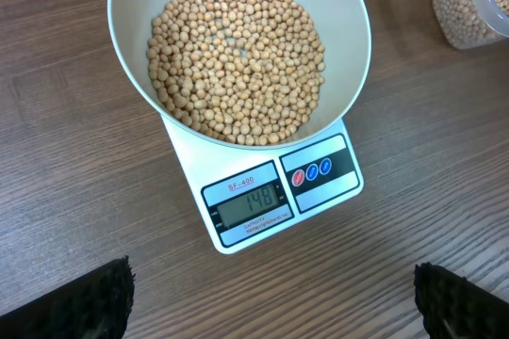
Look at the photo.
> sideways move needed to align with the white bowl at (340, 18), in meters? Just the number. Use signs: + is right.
0.046
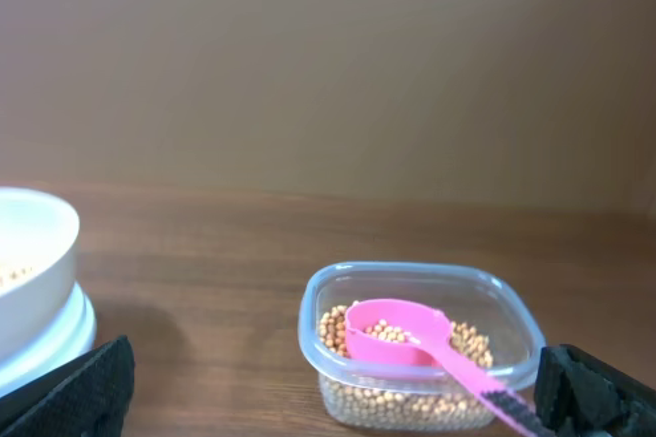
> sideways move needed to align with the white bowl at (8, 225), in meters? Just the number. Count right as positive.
-0.270
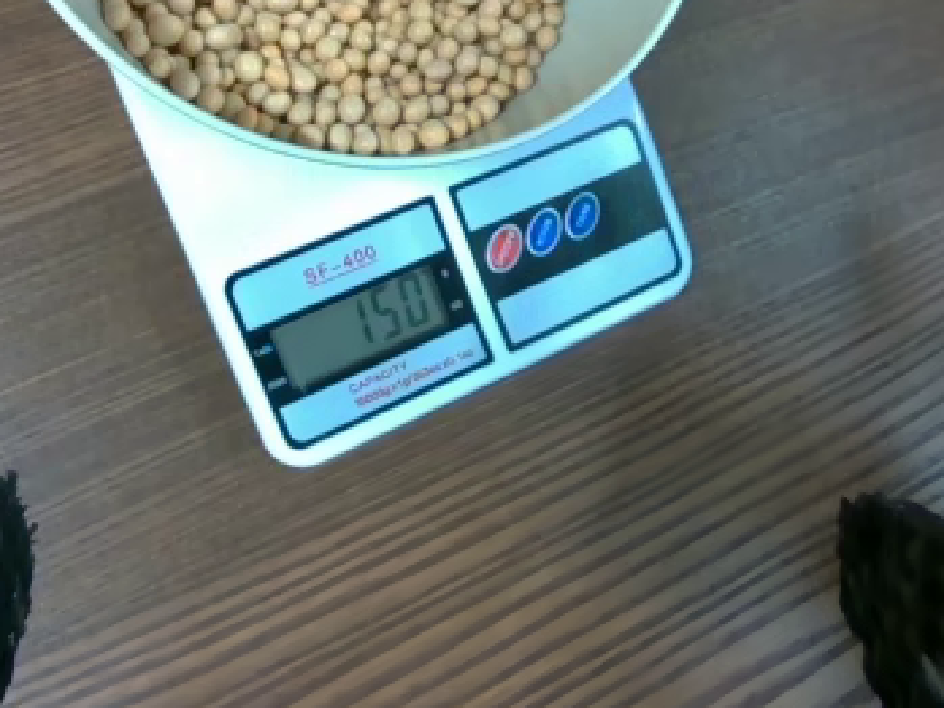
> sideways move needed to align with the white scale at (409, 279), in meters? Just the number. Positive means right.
-0.014
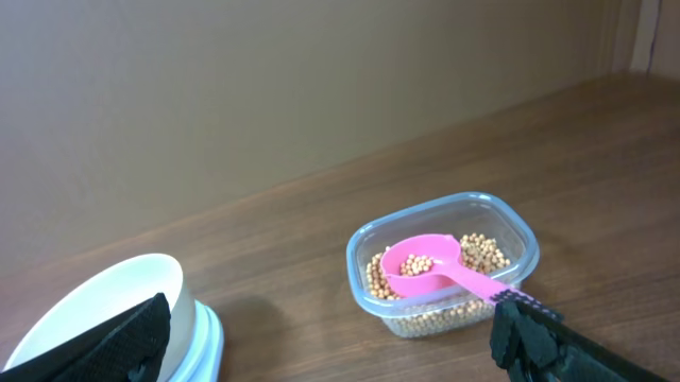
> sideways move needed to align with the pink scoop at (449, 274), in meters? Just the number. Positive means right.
0.089
